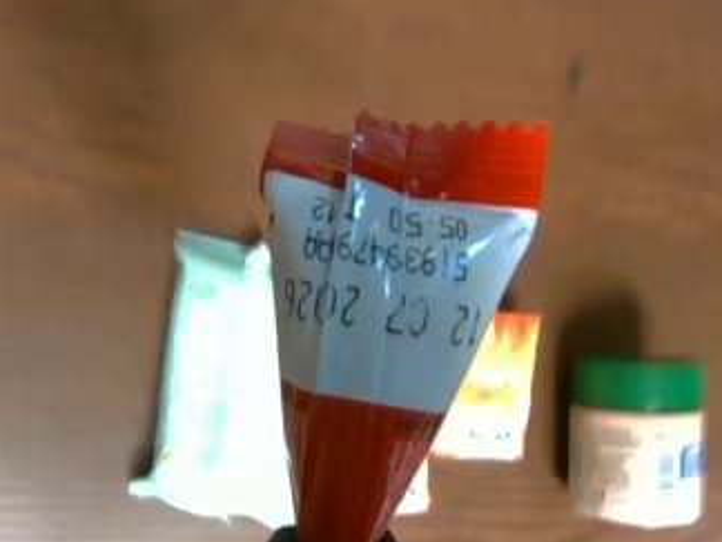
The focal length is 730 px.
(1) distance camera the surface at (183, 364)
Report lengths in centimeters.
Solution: 32.2 centimeters
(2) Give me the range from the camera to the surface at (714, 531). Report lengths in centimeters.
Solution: 46.3 centimeters
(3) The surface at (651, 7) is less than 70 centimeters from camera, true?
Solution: yes
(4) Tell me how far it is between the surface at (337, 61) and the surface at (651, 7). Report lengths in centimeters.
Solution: 20.6 centimeters
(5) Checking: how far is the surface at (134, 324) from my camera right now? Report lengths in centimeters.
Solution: 33.3 centimeters
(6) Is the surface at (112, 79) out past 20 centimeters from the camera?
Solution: yes
